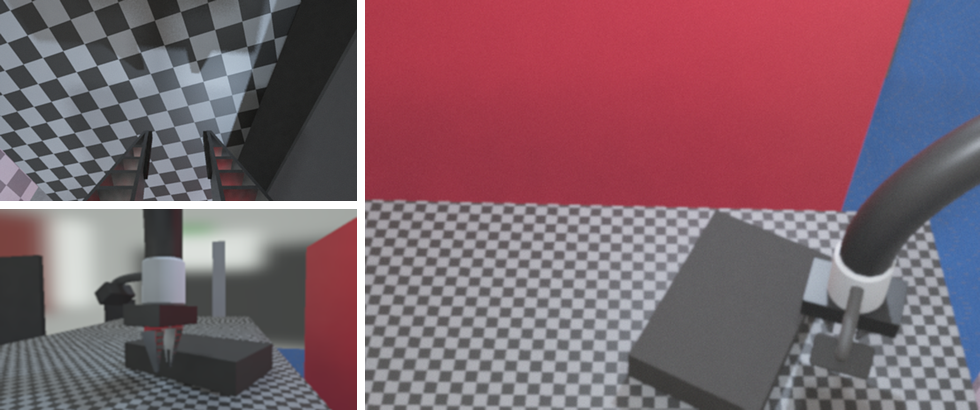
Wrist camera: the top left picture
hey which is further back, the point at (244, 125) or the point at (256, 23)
the point at (244, 125)
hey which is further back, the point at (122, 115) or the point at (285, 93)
the point at (122, 115)
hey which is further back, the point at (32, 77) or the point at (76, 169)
the point at (76, 169)
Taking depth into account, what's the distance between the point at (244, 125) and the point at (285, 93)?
0.050 metres
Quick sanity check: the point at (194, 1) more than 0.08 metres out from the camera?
yes
